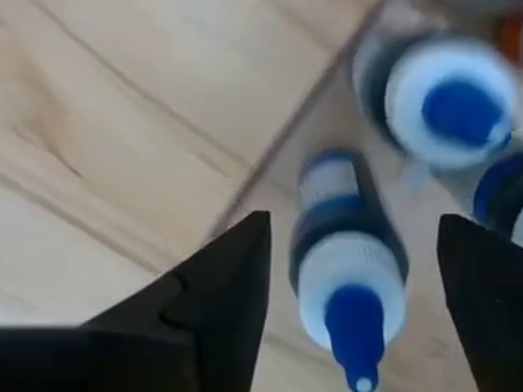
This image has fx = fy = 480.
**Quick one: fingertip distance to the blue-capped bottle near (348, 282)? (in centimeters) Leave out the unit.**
1.5

